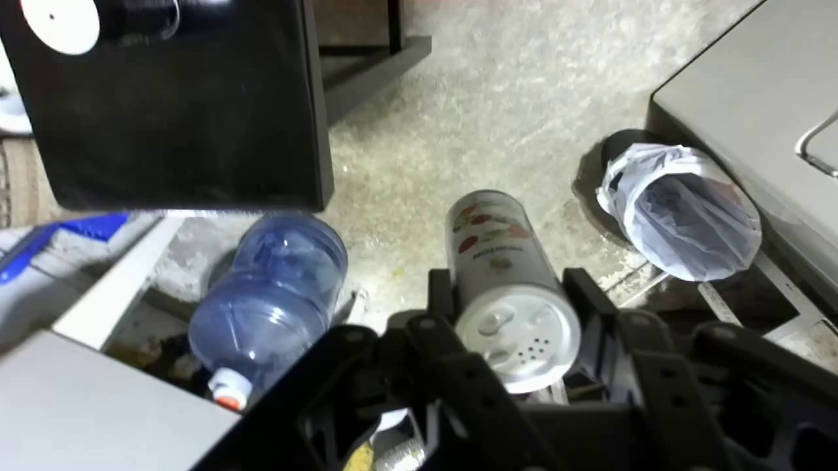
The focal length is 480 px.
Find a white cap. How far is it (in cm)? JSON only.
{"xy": [231, 388], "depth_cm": 89.0}
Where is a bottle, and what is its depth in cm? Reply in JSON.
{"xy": [266, 309], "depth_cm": 98.4}
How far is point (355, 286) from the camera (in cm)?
139.8
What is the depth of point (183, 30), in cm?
35.4
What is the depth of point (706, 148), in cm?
83.2
